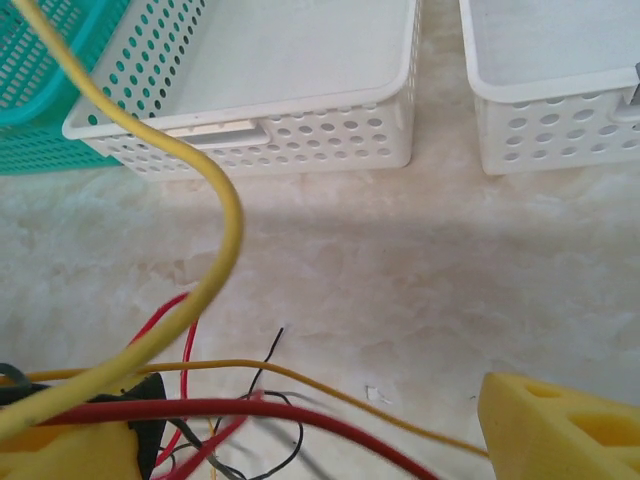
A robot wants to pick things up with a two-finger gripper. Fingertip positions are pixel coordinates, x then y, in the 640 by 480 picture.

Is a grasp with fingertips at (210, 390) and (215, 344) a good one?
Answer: No

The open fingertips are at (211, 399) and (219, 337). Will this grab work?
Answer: No

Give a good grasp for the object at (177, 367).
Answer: [[180, 390], [187, 345]]

